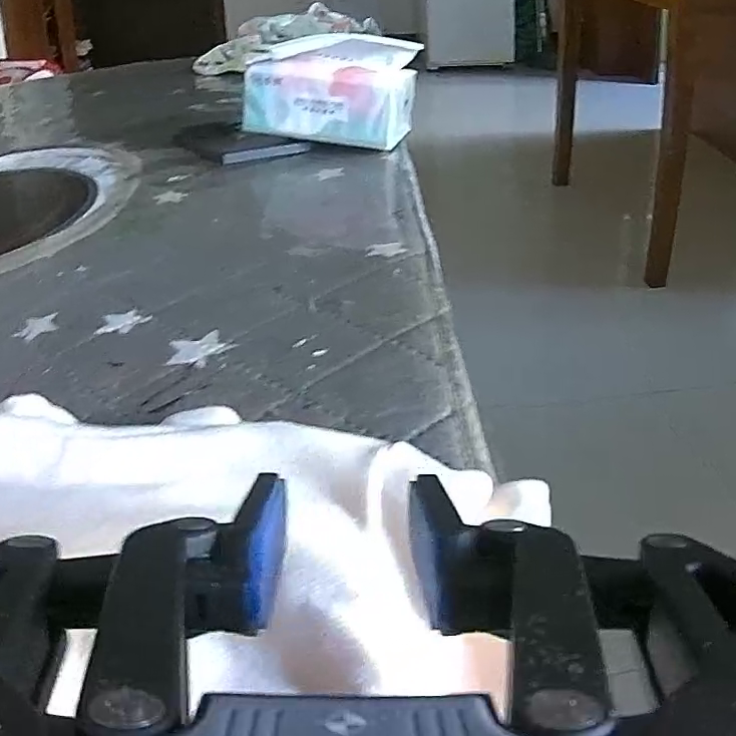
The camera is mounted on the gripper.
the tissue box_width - 85 millimetres
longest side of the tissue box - 132 millimetres
